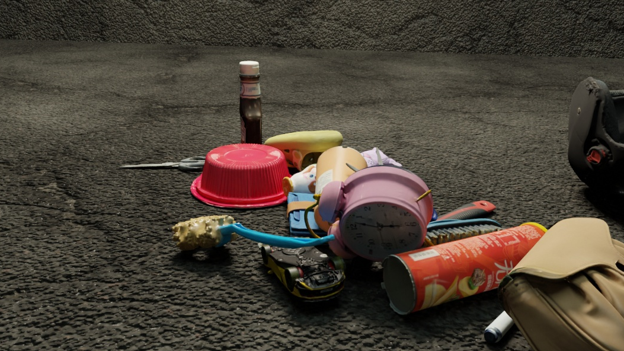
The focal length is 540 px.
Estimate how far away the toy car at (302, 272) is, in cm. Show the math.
Edges: (262, 261), (344, 265)
Actual size across the view ~ 10.1 cm
Size in the image = sqrt((344 - 262)**2 + (265 - 261)**2) = 82 px
Distance = focal length * actual size / size in the image = 540 * 10.1 / 82 = 66.5 cm
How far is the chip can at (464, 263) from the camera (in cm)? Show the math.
Edges: (382, 270), (547, 229)
Actual size across the view ~ 20.3 cm
Size in the image = sqrt((547 - 382)**2 + (270 - 229)**2) = 170 px
Distance = focal length * actual size / size in the image = 540 * 20.3 / 170 = 64.5 cm
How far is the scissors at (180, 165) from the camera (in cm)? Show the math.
Edges: (121, 165), (203, 165)
Actual size across the view ~ 15.8 cm
Size in the image = 203 - 121 = 82 px
Distance = focal length * actual size / size in the image = 540 * 15.8 / 82 = 104.0 cm
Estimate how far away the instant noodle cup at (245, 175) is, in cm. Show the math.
Edges: (198, 176), (289, 175)
Actual size across the view ~ 15.7 cm
Size in the image = sqrt((289 - 198)**2 + (176 - 175)**2) = 91 px
Distance = focal length * actual size / size in the image = 540 * 15.7 / 91 = 93.2 cm
